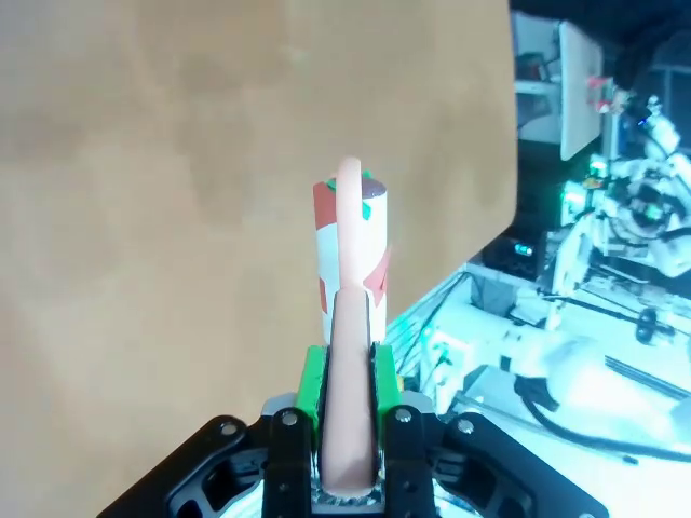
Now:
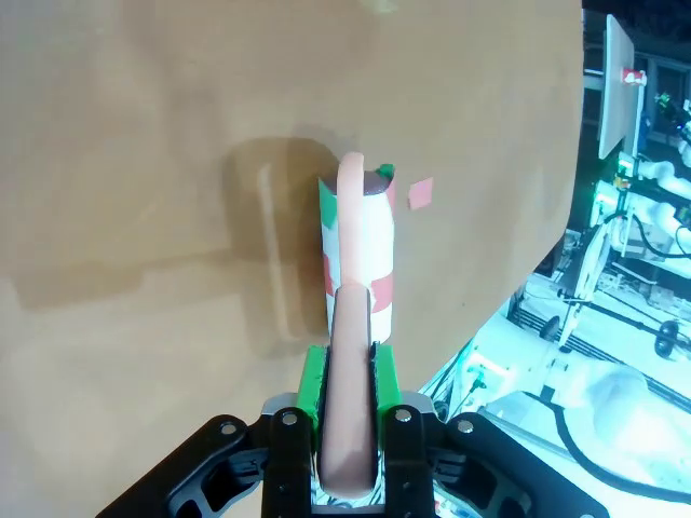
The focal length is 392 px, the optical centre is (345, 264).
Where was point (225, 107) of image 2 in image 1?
[208, 126]
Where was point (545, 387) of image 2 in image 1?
[503, 357]
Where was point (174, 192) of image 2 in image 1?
[181, 172]
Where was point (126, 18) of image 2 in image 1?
[154, 80]
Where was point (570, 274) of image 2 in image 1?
[549, 274]
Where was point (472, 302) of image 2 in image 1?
[409, 270]
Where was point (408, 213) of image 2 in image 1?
hidden
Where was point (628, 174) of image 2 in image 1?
[601, 175]
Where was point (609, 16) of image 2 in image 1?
[564, 23]
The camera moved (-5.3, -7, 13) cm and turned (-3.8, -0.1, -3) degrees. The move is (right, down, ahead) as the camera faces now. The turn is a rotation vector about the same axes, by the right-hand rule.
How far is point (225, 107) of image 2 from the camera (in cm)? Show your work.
Match in image 1: (208, 126)
Lens distortion: too large to triangulate
Depth ≈ 16.3 cm
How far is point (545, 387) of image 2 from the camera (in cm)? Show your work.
Match in image 1: (503, 357)
Lens distortion: too large to triangulate
Depth ≈ 65.9 cm
